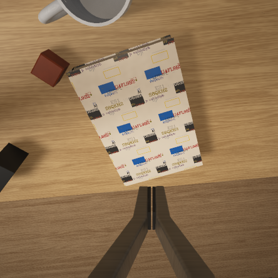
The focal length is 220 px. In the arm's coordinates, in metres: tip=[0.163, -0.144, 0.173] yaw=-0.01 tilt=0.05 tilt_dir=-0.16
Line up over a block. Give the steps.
Block: at (0, 170)
Where the gripper would land: (143, 82)
Error right in the image ≈ -0.219 m
Error up in the image ≈ -0.126 m
Image right, in the arm's axes = (cos(yaw), sin(yaw)) = (cos(-0.01), sin(-0.01)) = (1.000, -0.010)
Image up, in the arm's axes = (-sin(yaw), cos(yaw)) = (0.010, 1.000)
Move = error right × image right + error up × image up = -0.219 × (1.000, -0.010) + (-0.126) × (0.010, 1.000) = (-0.220, -0.124) m
Target = tip + move = (0.163, -0.144) + (-0.220, -0.124) = (-0.057, -0.268) m
Length of the move = √((-0.220)² + (-0.124)²) = 0.253 m
Already lined up (within 0.02 m)? 0.253 ≥ 0.02, so no
